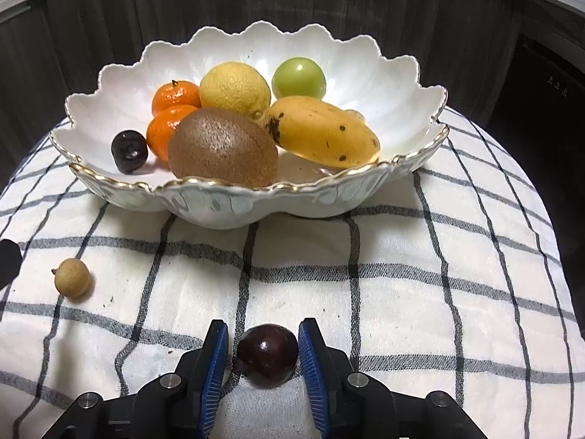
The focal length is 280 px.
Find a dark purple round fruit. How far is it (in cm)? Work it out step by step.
Position in the image: (266, 354)
Edges: (237, 345), (295, 364)
Span in the image = sqrt((295 - 237)^2 + (364 - 345)^2) = 61 px
Real span ≈ 2.5 cm
Depth = focal length * real span / span in the image = 280 * 2.5 / 61 = 11.5 cm
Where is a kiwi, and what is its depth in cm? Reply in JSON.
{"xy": [216, 143], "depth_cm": 13.6}
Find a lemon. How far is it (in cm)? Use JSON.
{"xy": [236, 87], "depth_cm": 17.5}
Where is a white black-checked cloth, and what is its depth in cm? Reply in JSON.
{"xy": [439, 284], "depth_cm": 14.4}
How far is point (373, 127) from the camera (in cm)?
20.5
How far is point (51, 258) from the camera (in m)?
0.160
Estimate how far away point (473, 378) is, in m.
0.110
